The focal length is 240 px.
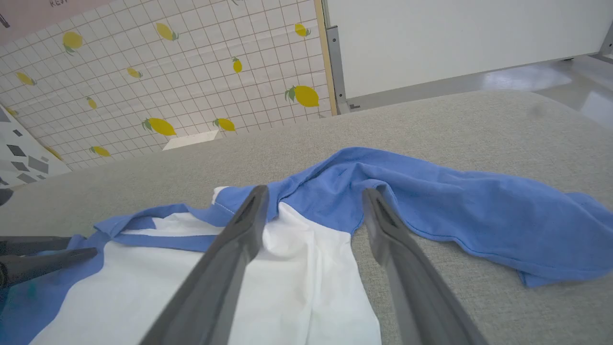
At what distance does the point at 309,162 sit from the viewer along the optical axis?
0.295 m

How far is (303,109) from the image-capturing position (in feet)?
2.903

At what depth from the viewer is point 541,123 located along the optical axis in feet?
0.935

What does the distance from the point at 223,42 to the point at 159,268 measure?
0.728 metres

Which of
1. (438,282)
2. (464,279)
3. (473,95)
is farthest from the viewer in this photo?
(473,95)

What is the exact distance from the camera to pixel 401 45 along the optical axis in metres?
0.910

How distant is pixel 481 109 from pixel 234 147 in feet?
1.208

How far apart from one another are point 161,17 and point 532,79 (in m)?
1.471

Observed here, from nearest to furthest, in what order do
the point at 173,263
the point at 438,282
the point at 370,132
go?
the point at 438,282 < the point at 173,263 < the point at 370,132

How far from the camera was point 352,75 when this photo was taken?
0.981 metres

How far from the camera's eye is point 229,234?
76 millimetres

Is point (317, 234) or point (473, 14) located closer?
point (317, 234)

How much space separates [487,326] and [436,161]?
0.527ft

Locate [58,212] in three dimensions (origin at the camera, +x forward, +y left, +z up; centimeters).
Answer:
(32.7, 36.3, -6.0)

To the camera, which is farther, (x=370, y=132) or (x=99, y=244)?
(x=370, y=132)

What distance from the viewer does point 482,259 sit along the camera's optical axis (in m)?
0.170

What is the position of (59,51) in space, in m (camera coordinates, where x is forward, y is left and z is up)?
(0.724, 0.812, 0.393)

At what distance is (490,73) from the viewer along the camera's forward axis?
0.989m

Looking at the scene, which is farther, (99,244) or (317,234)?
(99,244)

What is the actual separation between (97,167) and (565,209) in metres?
0.625

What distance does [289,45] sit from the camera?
74.3cm

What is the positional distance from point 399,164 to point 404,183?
40 millimetres

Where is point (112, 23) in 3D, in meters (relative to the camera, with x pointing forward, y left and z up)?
(0.684, 0.590, 0.451)
